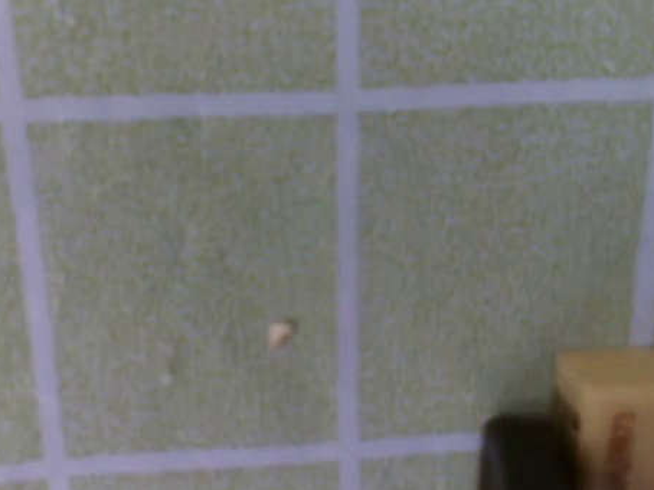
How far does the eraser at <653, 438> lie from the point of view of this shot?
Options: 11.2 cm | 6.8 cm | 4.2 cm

11.2 cm

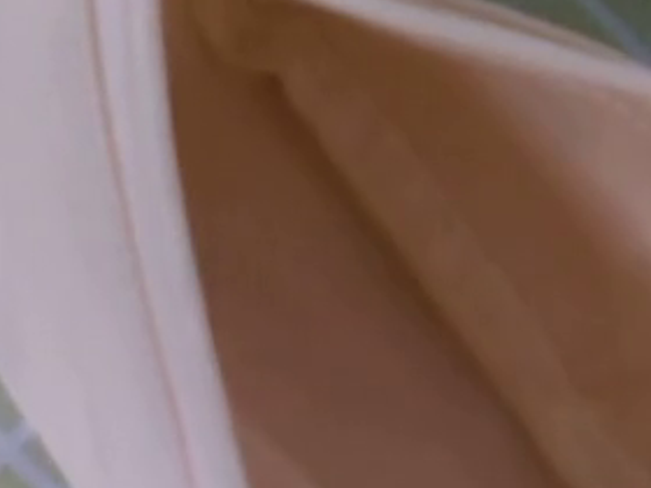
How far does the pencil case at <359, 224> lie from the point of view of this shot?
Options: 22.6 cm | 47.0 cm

22.6 cm

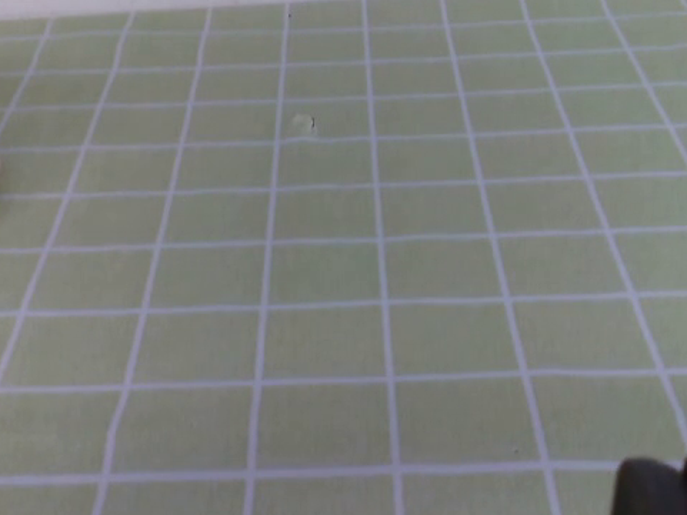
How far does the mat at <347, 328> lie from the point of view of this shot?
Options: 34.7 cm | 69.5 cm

34.7 cm

